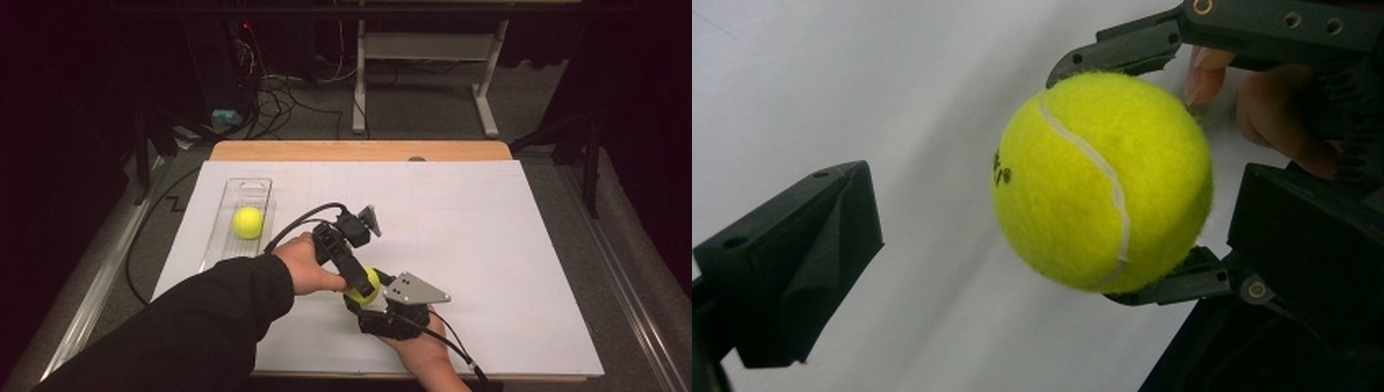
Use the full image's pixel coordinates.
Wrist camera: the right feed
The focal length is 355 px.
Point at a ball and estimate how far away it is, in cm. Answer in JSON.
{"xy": [1104, 182], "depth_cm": 8.4}
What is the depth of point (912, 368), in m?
0.192
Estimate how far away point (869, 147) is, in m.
0.173
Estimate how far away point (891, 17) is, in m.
0.166
